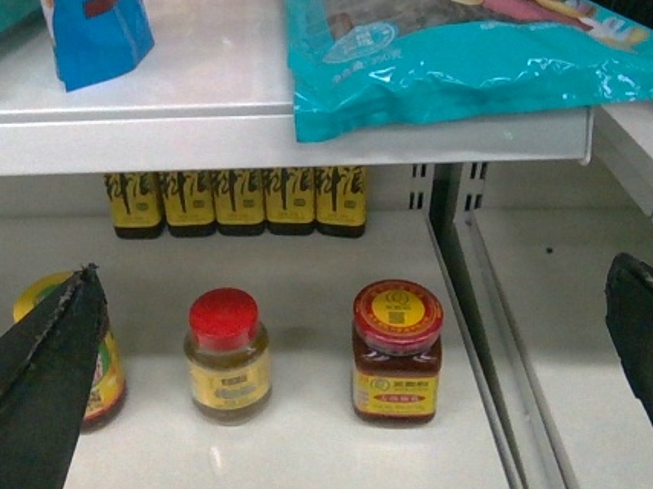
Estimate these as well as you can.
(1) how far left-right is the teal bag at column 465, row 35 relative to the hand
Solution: 82 millimeters right
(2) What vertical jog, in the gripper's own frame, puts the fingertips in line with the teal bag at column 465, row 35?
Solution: 36 millimeters down
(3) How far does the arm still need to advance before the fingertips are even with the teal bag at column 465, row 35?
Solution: approx. 229 millimeters
